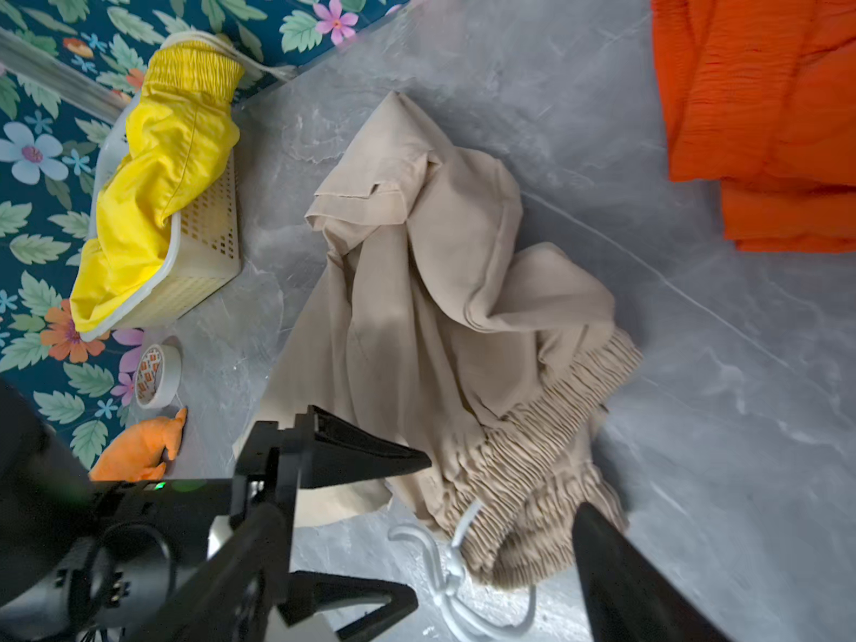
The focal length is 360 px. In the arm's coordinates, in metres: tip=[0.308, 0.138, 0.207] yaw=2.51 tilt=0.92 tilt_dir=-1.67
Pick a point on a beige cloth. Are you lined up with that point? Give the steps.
Beige cloth: at (458, 343)
Going straight down, the gripper lands at: (567, 466)
Error right in the picture: about -0.064 m
Error up in the picture: about 0.079 m
Picture right, in the arm's axes = (cos(yaw), sin(yaw)) = (cos(2.51), sin(2.51)) = (-0.807, 0.590)
Picture up, in the arm's axes = (-sin(yaw), cos(yaw)) = (-0.590, -0.807)
Move = error right * picture right + error up * picture up = -0.064 * (-0.807, 0.590) + 0.079 * (-0.590, -0.807) = (0.005, -0.102) m
Goal = tip + move = (0.308, 0.138) + (0.005, -0.102) = (0.313, 0.036) m
Distance to move = sqrt(0.005^2 + (-0.102)^2) = 0.102 m
Lined up (within 0.02 m)? 0.102 >= 0.02, so no
